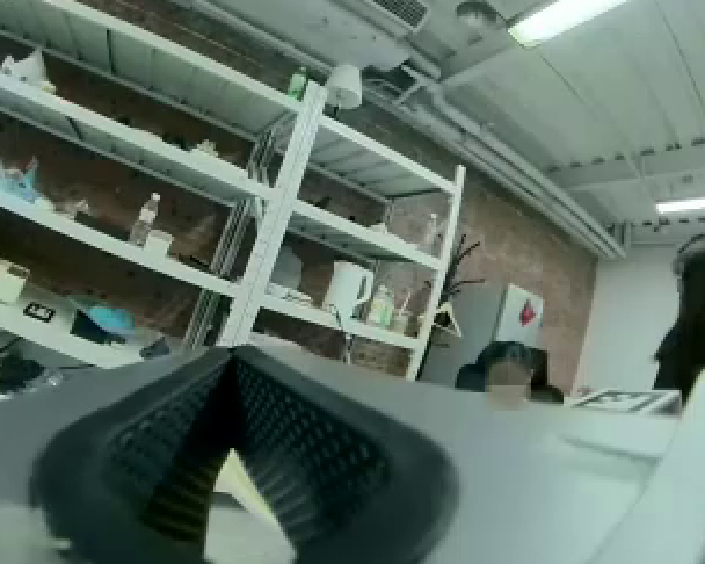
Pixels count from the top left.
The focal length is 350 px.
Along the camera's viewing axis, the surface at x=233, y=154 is 5.9 feet out.
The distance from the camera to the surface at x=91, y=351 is 3.5 feet.
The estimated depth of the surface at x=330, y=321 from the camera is 5.4 feet.
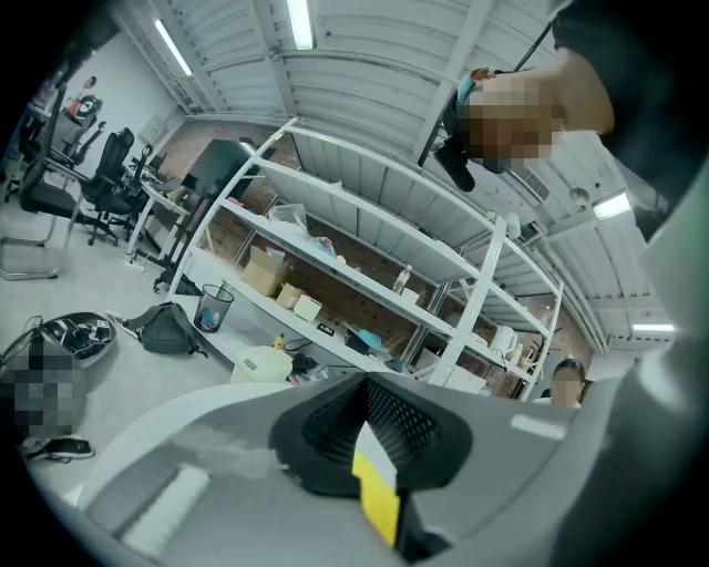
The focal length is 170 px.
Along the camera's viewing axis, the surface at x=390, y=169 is 3.5 feet out.
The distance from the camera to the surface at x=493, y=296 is 3.5 feet.
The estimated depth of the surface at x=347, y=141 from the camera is 5.4 feet.
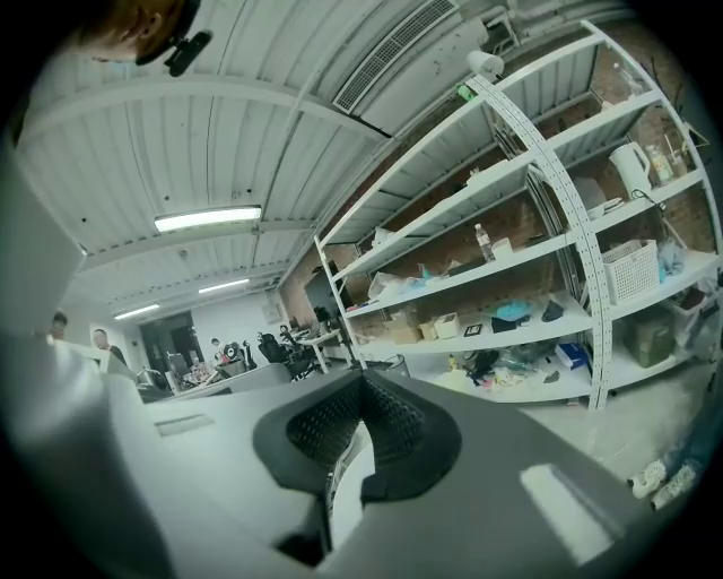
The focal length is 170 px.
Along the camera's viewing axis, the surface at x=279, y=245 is 11.6 feet out.
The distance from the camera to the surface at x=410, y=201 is 5.1 feet.
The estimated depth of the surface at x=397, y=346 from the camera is 4.6 feet.
